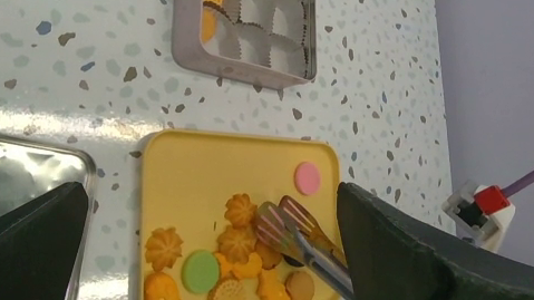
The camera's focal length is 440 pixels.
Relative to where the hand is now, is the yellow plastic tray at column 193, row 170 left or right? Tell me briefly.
Going by the photo, left.
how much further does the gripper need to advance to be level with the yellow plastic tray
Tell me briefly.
20.3 centimeters from the fingertips.
